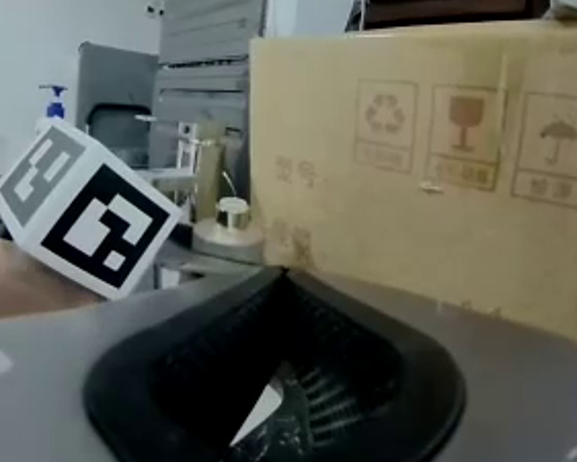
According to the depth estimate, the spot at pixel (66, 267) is 0.144 m from the camera.
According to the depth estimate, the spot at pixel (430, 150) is 0.206 m from the camera.
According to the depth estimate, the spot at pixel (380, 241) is 0.265 m from the camera.
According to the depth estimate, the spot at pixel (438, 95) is 0.185 m from the camera.
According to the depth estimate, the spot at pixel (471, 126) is 0.180 m from the camera.
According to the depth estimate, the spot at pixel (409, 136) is 0.211 m from the camera.
